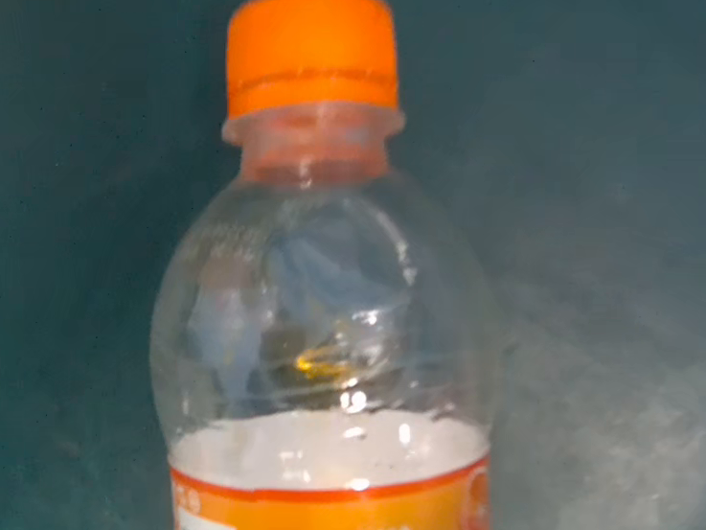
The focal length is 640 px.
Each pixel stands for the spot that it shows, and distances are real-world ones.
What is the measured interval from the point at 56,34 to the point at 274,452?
0.109m

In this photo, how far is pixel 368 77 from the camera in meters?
0.110

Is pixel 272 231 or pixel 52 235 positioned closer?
pixel 272 231

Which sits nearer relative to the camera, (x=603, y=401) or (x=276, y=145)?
(x=276, y=145)

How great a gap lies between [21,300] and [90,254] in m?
0.021

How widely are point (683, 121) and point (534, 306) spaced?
0.045 metres

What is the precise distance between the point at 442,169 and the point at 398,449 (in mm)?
67

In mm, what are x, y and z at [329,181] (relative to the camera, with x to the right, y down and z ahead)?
(-5, -13, 108)

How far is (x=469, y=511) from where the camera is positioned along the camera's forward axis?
0.101 meters

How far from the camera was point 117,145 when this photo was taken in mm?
146

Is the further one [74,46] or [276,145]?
[74,46]

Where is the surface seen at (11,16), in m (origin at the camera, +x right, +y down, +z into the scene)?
(-0.080, -0.054, 0.147)

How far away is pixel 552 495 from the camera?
0.144 metres

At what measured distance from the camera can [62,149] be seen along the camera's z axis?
0.481 ft

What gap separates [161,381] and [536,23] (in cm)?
10.2

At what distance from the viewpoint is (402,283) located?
4.14 inches

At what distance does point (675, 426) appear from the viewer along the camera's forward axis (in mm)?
143

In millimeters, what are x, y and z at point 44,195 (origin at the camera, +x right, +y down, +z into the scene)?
(-74, -16, 147)

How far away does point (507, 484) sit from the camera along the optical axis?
0.144 metres

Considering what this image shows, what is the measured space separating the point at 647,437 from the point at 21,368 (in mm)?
144

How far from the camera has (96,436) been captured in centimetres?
14.7
